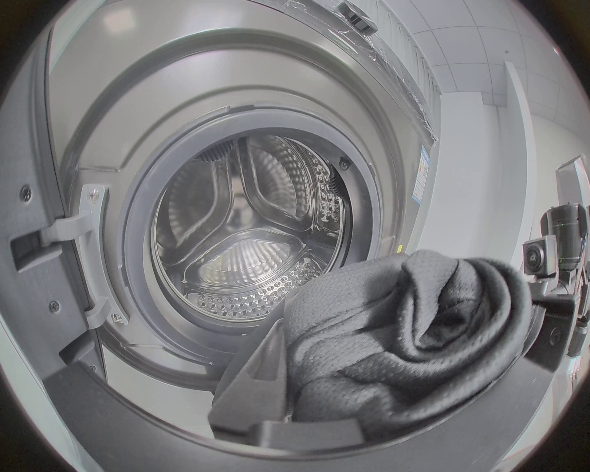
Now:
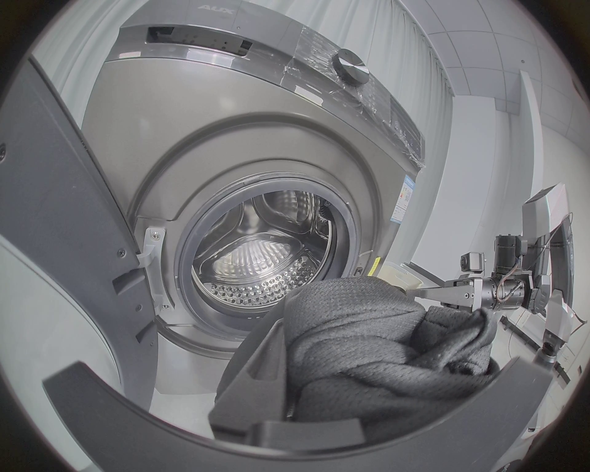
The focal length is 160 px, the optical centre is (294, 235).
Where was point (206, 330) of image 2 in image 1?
[180, 354]
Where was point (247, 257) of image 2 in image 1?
[240, 261]
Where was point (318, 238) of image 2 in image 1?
[322, 235]
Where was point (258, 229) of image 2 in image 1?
[252, 225]
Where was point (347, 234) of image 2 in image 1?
[368, 208]
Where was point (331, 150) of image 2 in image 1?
[344, 93]
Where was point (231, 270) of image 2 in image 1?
[222, 278]
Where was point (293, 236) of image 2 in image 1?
[293, 234]
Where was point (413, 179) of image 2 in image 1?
[428, 152]
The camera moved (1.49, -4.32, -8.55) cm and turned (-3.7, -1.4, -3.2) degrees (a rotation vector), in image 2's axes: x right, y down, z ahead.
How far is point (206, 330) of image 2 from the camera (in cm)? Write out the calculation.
In image 1: (180, 354)
Lens distortion: too large to triangulate
Depth ≈ 23.3 cm
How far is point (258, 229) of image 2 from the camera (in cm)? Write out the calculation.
In image 1: (252, 225)
Lens distortion: small
Corrected for the turn = (252, 225) rotated by (3.7, 1.4, 3.2) degrees = (257, 212)
Shift in y = 212 - 229 = -17 px
Pixels from centre = 212 - 235 = -23 px
Depth = (focal length * move down - pixels from centre * move ahead) / shift = (160 * (-4.32) - (-23) * (-8.55)) / (-17) = (-691.2 - 196.65) / (-17) = -887.85 / (-17) = 52.2 cm
